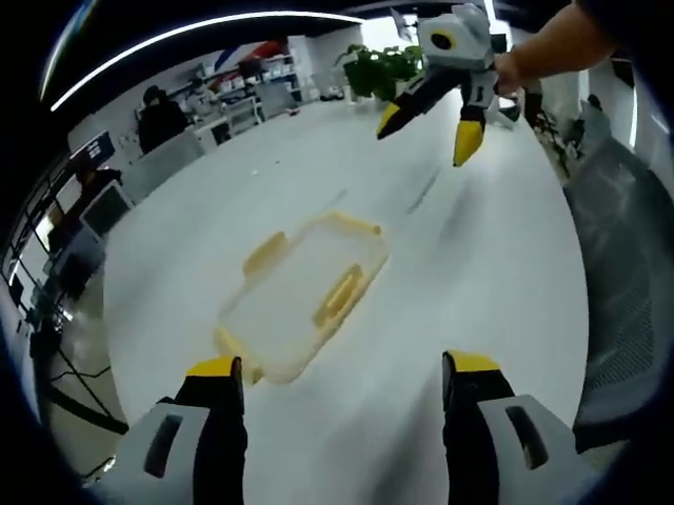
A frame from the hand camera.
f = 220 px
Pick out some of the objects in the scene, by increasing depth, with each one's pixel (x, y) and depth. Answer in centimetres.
- clear plastic lid: [296, 293], 20.9 cm
- green potted plant: [369, 73], 59.6 cm
- gray mesh chair: [323, 82], 108.2 cm
- gray mesh chair: [275, 99], 188.7 cm

